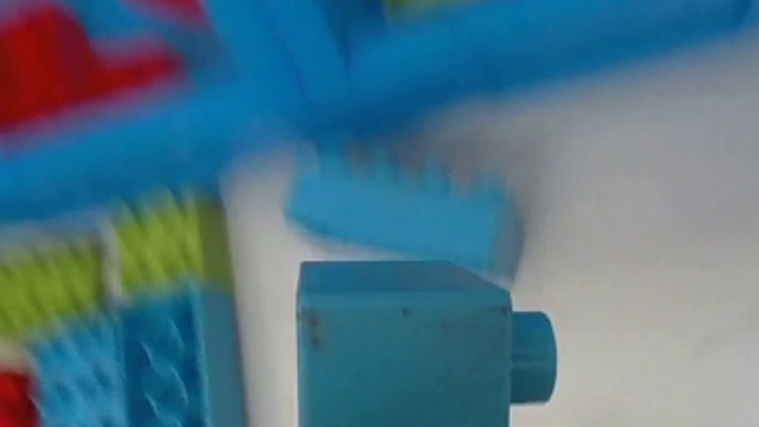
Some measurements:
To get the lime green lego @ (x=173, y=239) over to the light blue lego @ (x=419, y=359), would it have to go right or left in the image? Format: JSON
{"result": "right"}

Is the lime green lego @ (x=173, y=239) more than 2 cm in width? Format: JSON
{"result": true}

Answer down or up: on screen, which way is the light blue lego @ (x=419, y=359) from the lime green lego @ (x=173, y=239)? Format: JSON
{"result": "down"}

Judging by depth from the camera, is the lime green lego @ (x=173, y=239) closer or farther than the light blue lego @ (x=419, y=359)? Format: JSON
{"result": "farther"}

